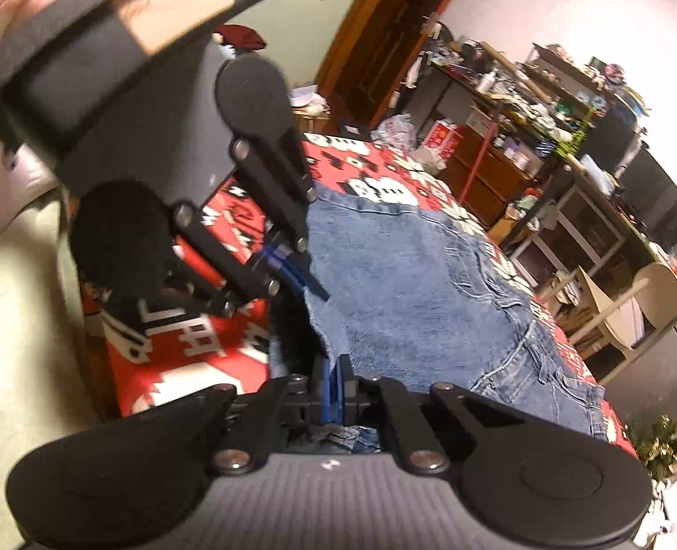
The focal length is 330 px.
Query: Which is further off, the spot at pixel (132,192) or the spot at pixel (482,415)?
Result: spot at pixel (132,192)
Query: Which is further off, the spot at pixel (549,378) or the spot at pixel (452,101)?
Result: spot at pixel (452,101)
Query: Which is further off, the spot at pixel (371,93) or the spot at pixel (101,200)?
Result: spot at pixel (371,93)
Query: Measure the straight-line distance from the spot at pixel (482,415) to the spot at pixel (452,101). I need it in meters. Roughly is fine. Just the number.
Result: 2.59
Query: The spot at pixel (132,192) and the spot at pixel (371,93): distance (meters)? Roughly is fine. Just the number.
Result: 2.52
